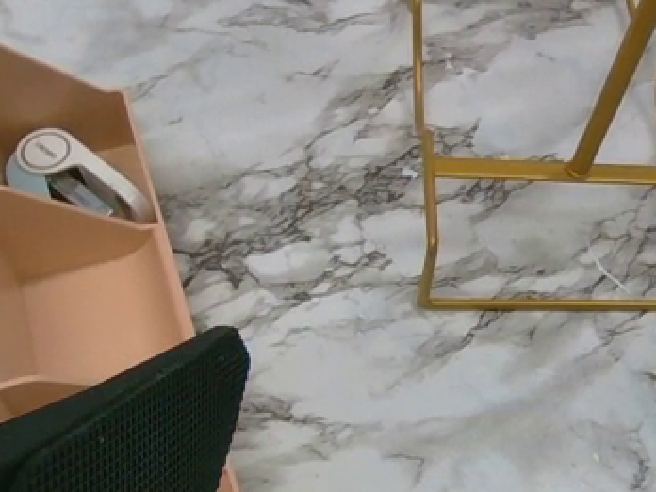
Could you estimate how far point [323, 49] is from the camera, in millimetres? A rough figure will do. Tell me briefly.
Roughly 494 mm from the viewpoint.

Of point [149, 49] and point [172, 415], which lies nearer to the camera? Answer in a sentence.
It looks like point [172, 415] is nearer.

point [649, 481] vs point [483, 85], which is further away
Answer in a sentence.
Point [483, 85] is farther.

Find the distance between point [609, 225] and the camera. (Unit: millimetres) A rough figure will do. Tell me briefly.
Close to 424 mm.

